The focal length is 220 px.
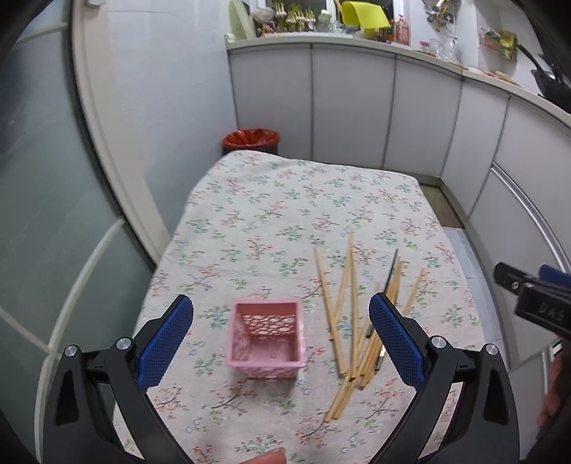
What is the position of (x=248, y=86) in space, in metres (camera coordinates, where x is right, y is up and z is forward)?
(-0.161, 0.740, 0.898)

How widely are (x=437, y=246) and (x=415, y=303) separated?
0.165 metres

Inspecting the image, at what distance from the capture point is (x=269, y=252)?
409 mm

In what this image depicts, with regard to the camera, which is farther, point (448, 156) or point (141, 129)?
point (448, 156)

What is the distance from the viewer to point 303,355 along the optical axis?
18.4cm

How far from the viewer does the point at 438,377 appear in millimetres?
45

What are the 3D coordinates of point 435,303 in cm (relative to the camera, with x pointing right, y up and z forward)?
(26.7, -11.7, 29.8)

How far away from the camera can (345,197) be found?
0.514m

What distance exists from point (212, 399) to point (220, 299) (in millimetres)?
164

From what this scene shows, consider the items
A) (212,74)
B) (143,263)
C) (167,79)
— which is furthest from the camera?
(212,74)

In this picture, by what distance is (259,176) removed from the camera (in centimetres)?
58.9

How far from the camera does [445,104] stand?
2.407 feet

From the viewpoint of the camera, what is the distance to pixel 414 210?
0.472 meters

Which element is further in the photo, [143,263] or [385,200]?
[385,200]

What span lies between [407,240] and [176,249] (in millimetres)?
477

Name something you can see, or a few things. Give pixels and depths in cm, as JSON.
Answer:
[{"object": "pink basket", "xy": [265, 339], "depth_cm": 29.0}]

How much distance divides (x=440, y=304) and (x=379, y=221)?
0.228 m

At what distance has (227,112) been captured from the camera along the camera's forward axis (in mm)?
919
